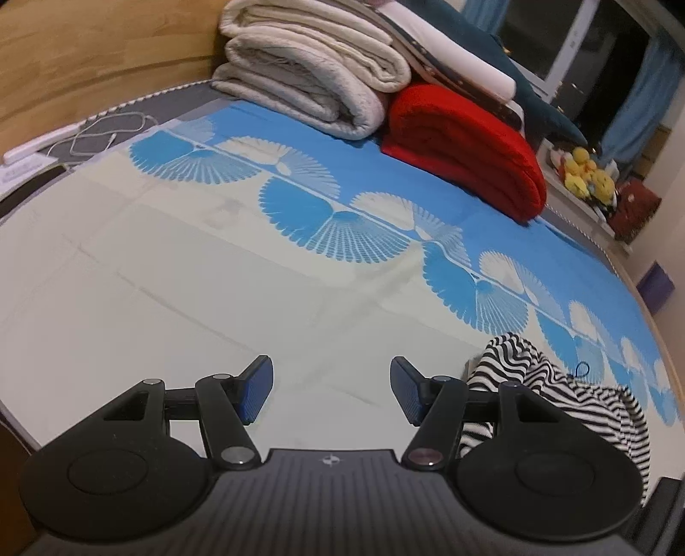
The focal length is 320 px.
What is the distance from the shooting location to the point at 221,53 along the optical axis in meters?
0.800

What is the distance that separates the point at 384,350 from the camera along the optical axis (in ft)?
1.210

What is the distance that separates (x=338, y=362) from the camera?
0.335 m

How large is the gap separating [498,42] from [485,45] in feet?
0.243

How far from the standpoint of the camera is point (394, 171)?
786mm

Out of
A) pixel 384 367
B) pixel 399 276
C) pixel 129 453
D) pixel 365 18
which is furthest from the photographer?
pixel 365 18

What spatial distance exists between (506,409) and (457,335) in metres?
0.379

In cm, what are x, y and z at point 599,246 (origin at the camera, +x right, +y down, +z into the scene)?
(140.7, -21.3, 126.8)

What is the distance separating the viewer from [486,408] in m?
0.084

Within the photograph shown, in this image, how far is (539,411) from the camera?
0.074m

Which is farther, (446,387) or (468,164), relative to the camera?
(468,164)

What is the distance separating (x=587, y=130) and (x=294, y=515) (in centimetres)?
258.5

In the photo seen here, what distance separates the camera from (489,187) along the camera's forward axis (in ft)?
2.808

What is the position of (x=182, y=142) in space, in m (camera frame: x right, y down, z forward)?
(-0.306, -0.287, 0.536)

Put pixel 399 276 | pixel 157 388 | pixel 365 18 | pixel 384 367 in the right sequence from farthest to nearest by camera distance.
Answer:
1. pixel 365 18
2. pixel 399 276
3. pixel 384 367
4. pixel 157 388

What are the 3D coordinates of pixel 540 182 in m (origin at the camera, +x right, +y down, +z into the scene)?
(0.624, -0.317, 0.791)

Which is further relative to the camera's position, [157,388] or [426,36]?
[426,36]

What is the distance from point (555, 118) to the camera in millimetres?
780

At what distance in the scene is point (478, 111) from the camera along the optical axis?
750 millimetres

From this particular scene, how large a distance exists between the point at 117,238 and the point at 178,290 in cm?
12.5

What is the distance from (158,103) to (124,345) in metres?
0.701

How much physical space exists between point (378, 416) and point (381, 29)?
3.139 ft

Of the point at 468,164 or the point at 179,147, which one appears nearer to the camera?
the point at 179,147
